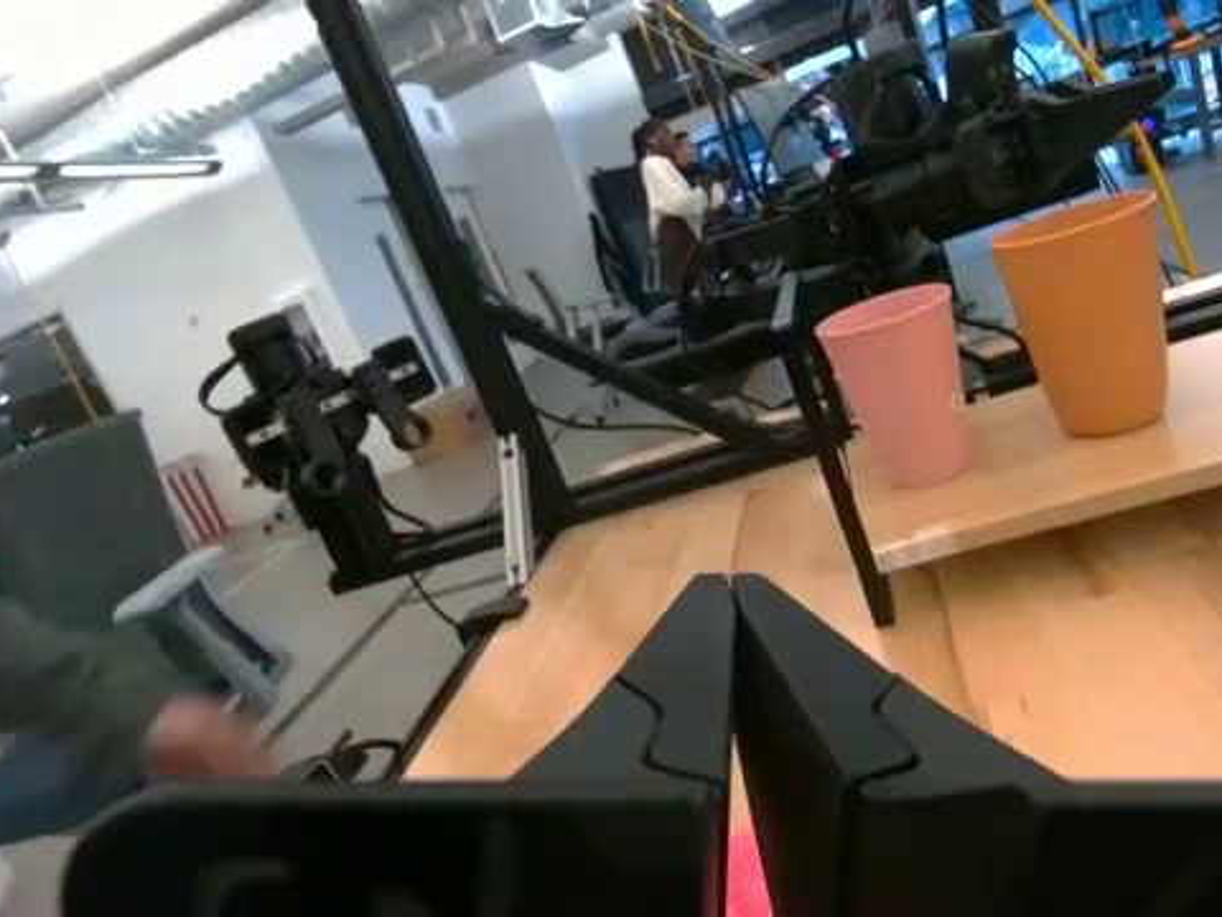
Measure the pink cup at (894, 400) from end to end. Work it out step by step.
Real size ≈ 12.4 cm
Edge pixels: (882, 295), (905, 485)
Size in the image = sqrt((905 - 882)^2 + (485 - 295)^2) = 191 px
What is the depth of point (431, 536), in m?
0.913
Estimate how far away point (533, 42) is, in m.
4.664
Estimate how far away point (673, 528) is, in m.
0.729
